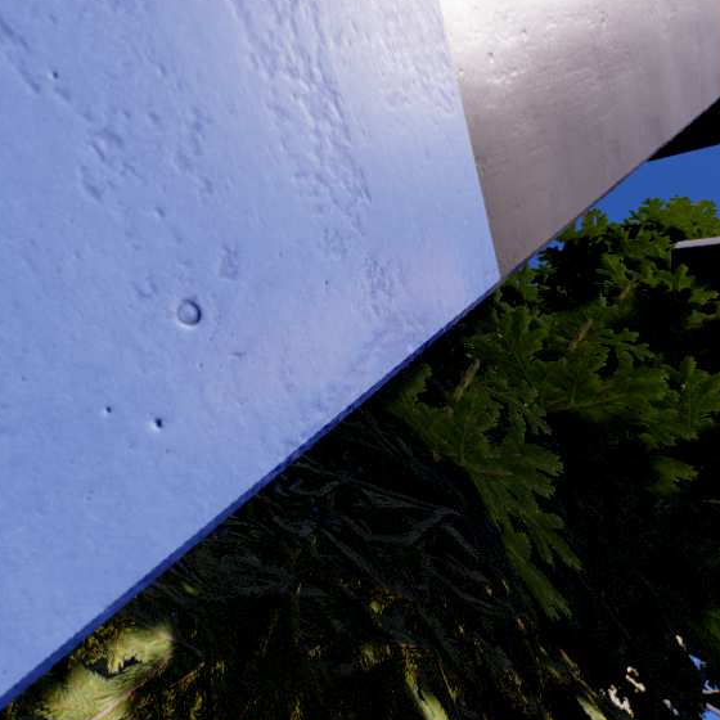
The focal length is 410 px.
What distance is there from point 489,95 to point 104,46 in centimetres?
102

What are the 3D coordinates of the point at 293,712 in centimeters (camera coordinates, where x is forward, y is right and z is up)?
(274, -44, -236)

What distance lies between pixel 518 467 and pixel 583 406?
4.54 feet

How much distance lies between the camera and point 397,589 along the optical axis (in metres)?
3.38

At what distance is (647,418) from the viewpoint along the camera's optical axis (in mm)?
2786

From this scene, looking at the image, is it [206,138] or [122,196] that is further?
[206,138]

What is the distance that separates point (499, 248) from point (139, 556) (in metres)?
1.21

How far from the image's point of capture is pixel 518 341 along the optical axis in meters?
3.14

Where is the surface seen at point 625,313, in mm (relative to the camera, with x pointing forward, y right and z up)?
(4043, 2617, 460)

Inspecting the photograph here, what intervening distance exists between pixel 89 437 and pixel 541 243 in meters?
1.47

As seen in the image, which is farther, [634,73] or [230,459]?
[634,73]

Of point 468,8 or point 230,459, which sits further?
point 468,8

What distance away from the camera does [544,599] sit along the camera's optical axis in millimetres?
2210

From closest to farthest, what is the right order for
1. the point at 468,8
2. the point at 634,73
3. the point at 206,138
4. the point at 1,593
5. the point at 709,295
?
the point at 1,593, the point at 206,138, the point at 468,8, the point at 634,73, the point at 709,295

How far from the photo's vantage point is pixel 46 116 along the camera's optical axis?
0.53 metres

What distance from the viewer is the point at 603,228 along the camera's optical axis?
7644mm

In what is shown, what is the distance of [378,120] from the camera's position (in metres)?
0.92

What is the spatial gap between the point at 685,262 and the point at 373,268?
5.63 meters

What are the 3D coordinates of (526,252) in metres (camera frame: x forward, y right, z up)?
(1.41, 0.57, 0.37)

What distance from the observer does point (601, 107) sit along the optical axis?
176 cm

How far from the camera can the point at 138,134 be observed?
604 millimetres

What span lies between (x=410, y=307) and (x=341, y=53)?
1.81 ft

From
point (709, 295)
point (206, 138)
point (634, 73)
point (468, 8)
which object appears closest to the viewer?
point (206, 138)
